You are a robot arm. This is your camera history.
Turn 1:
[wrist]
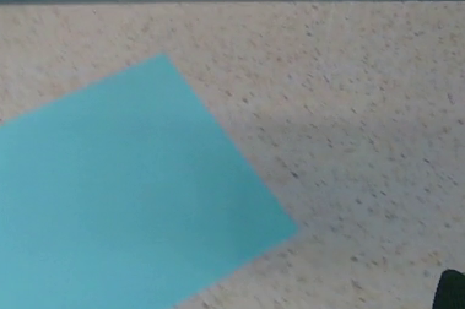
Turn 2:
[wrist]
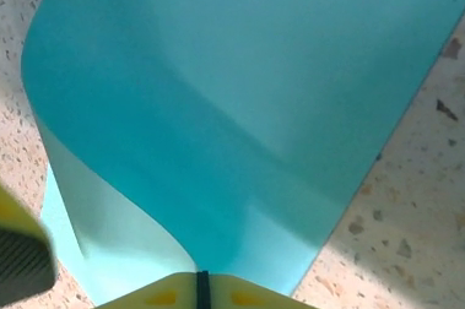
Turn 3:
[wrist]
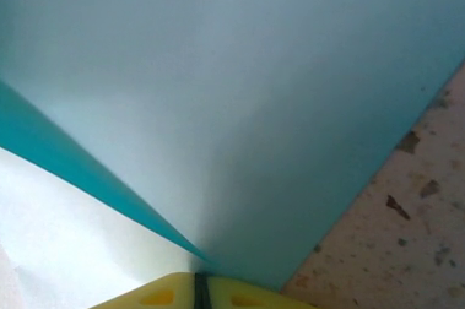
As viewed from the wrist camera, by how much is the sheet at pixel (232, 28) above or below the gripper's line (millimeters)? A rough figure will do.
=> up: 52 mm
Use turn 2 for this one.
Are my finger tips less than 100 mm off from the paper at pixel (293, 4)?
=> yes
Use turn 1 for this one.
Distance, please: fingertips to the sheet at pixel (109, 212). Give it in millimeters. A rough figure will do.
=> around 235 mm
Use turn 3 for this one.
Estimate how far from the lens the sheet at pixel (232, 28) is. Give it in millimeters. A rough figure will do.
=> around 73 mm
